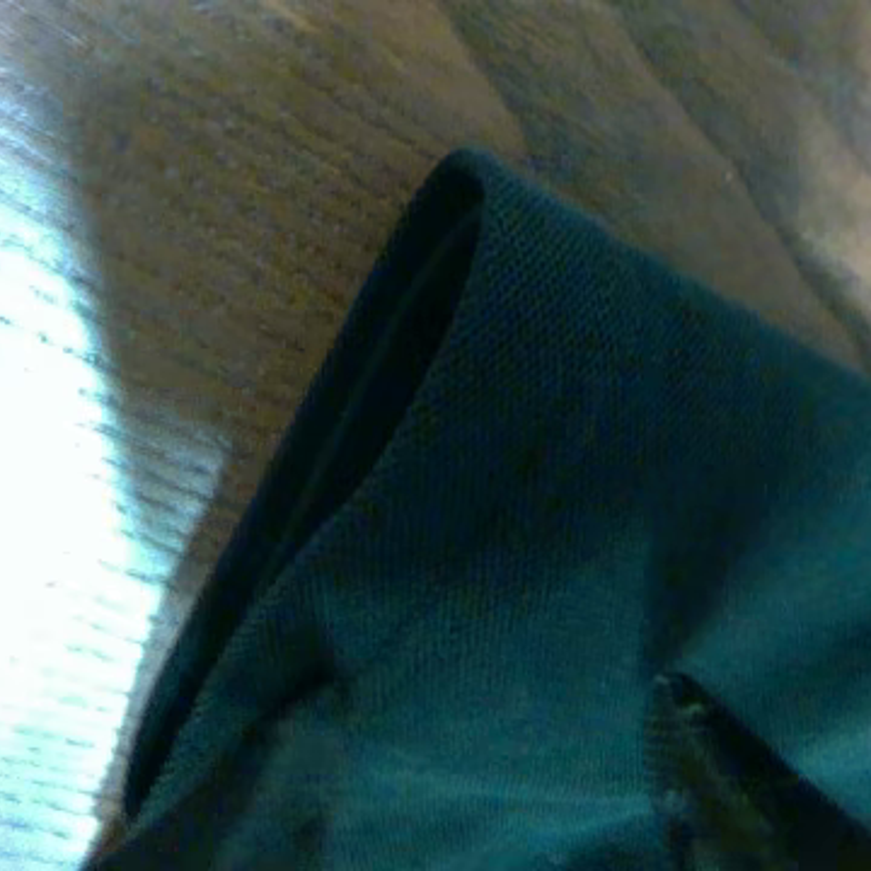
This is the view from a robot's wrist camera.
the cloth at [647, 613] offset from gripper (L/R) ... Right by 25 mm.
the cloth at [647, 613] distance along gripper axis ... 30 mm.
